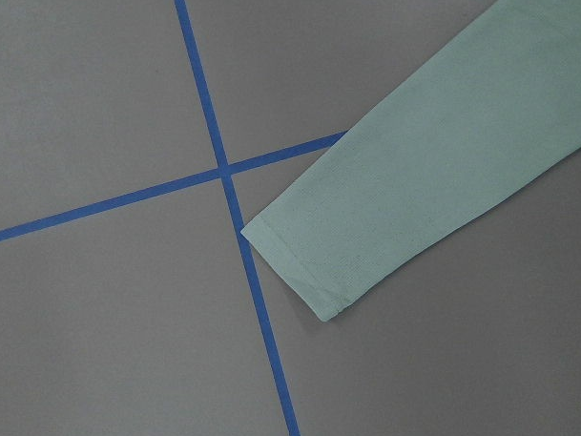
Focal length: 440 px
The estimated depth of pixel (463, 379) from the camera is 41.1 centimeters.
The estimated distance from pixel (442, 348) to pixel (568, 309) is 12.0 centimeters.
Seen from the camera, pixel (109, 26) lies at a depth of 44.1 centimeters.
